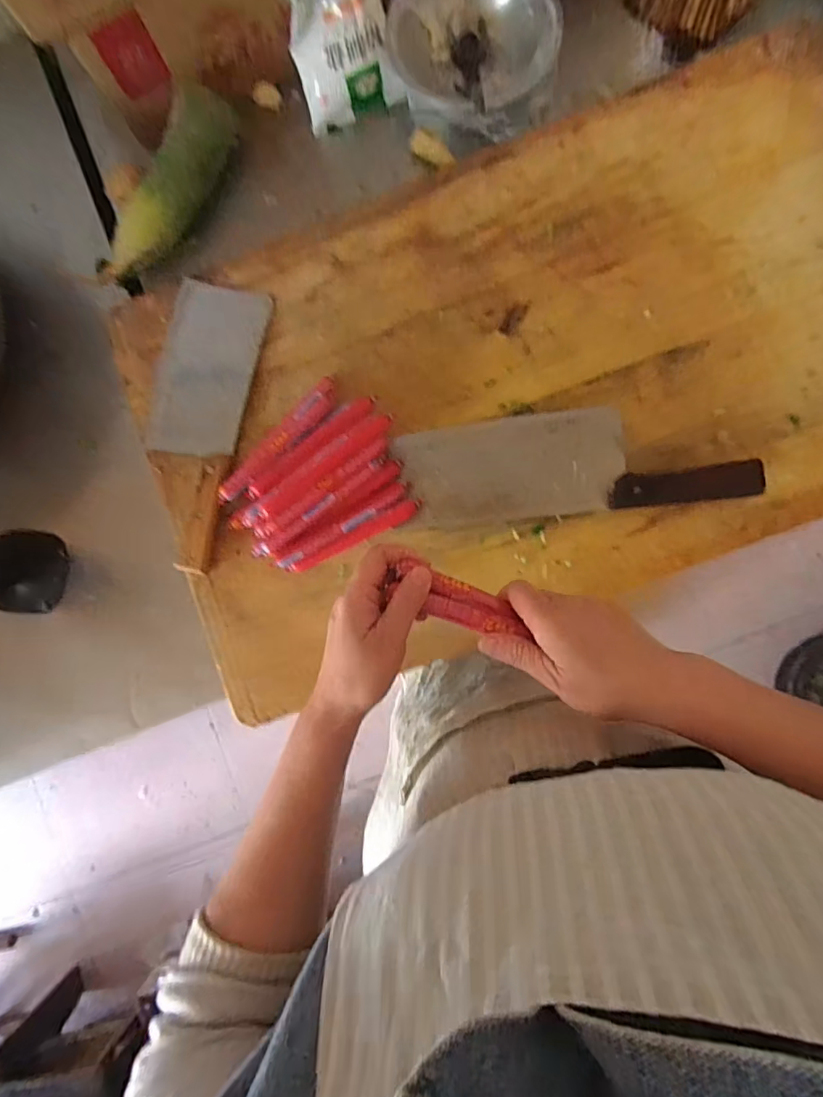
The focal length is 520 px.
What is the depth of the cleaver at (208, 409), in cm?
48.7
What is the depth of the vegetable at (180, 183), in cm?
55.3
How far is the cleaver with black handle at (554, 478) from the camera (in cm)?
47.3
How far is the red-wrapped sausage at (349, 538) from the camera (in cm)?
47.7
